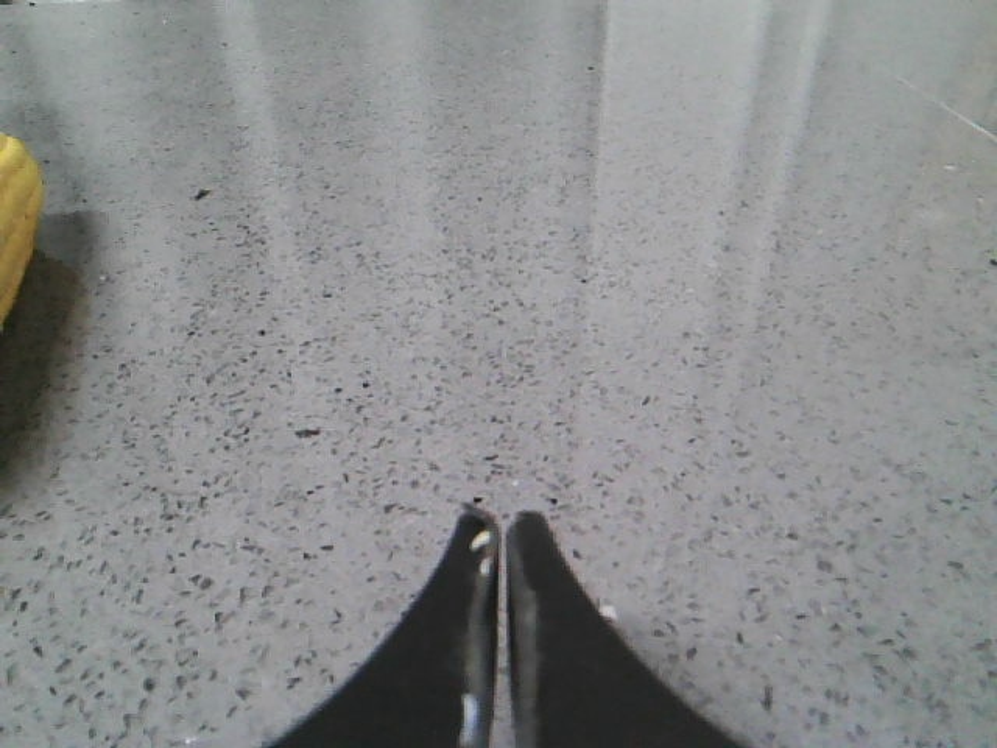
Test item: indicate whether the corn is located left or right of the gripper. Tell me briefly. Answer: Relative to the end effector, the corn falls on the left.
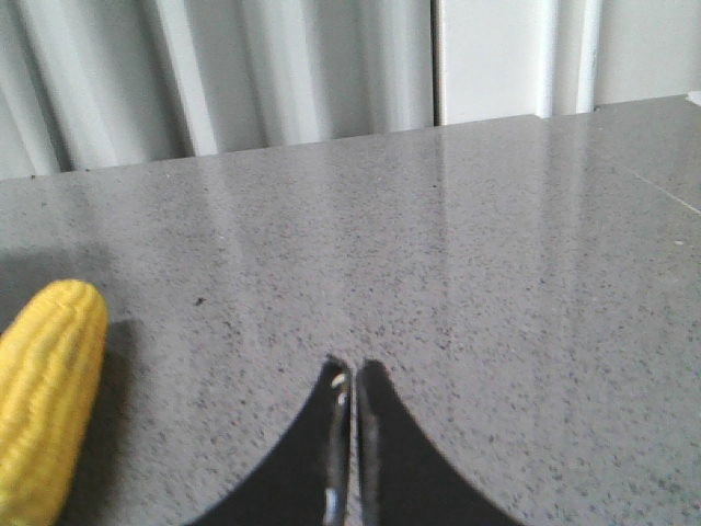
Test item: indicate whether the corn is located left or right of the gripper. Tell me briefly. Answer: Relative to the end effector, the corn falls on the left.
